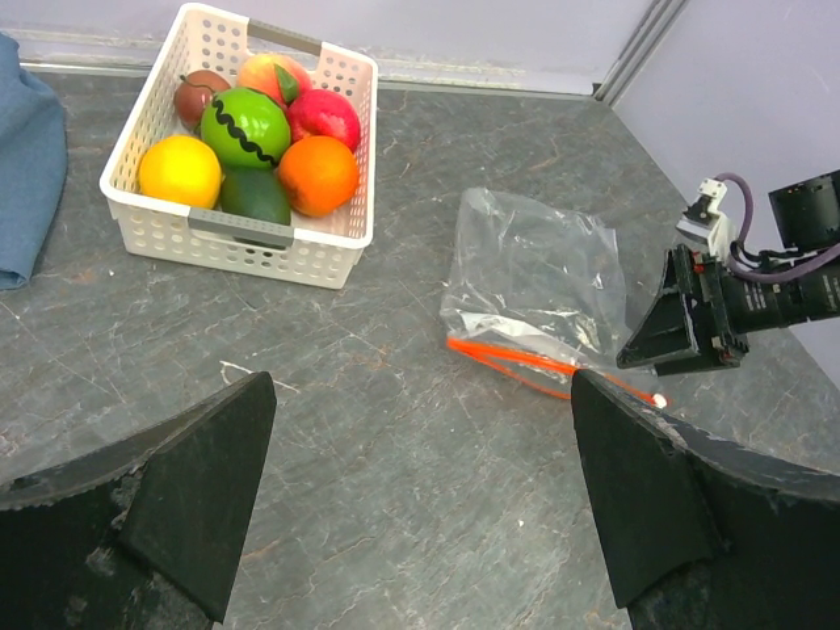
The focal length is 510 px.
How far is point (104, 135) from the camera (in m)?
0.506
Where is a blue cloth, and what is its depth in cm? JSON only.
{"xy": [33, 141], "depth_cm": 44.7}
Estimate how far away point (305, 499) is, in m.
0.383
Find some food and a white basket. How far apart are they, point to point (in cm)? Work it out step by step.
Food: pixel (319, 169), depth ≈ 48.1 cm
White basket: pixel (316, 252), depth ≈ 44.2 cm
Offset in the image plane ≈ 8.3 cm
Depth offset = 48.1 - 44.2 = 3.9 cm
Straight-line distance = sqrt(offset in the image plane^2 + depth offset^2) = sqrt(8.3^2 + 3.9^2) = 9.2 cm
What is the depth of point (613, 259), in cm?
67.5
